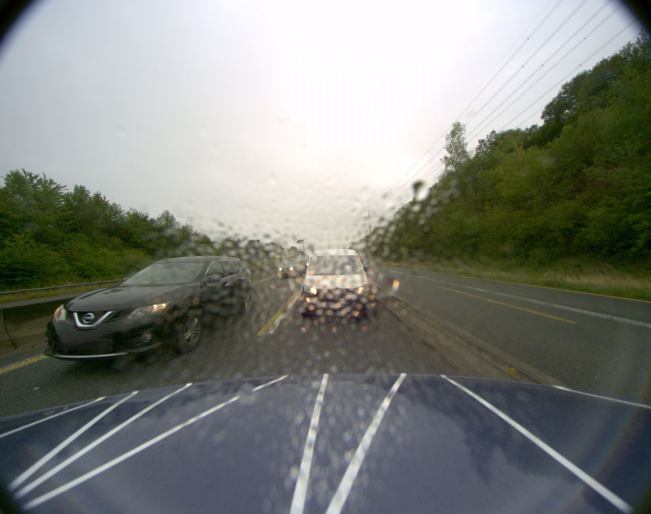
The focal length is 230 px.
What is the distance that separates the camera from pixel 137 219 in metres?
39.9

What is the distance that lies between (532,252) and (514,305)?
10.5 meters

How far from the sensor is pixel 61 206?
101ft

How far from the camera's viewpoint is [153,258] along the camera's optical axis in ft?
139

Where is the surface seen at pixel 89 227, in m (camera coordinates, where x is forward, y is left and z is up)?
(37.99, 39.51, 5.27)

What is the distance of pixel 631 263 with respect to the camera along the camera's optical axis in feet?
32.3

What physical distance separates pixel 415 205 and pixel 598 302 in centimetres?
4348

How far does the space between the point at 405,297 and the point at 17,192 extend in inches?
1718

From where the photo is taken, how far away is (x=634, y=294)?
732 centimetres

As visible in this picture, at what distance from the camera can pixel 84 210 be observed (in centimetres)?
3300

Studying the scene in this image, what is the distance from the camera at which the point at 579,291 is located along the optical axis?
28.2ft

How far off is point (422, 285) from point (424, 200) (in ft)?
134

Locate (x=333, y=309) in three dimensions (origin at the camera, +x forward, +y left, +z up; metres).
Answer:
(5.09, -0.15, -1.11)

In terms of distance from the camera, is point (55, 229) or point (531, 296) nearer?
point (531, 296)

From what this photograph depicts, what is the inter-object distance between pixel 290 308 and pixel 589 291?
35.1 feet

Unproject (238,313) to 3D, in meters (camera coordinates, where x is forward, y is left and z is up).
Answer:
(6.06, 2.33, -1.42)

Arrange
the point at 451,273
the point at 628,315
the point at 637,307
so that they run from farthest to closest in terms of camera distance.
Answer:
the point at 451,273
the point at 637,307
the point at 628,315

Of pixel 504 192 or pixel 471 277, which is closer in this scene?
pixel 471 277

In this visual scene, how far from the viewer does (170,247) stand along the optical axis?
155 ft

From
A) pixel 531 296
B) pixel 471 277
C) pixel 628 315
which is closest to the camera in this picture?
pixel 628 315

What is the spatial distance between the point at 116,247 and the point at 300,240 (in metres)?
36.6

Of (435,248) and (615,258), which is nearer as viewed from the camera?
(615,258)

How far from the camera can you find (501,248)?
17.0 metres
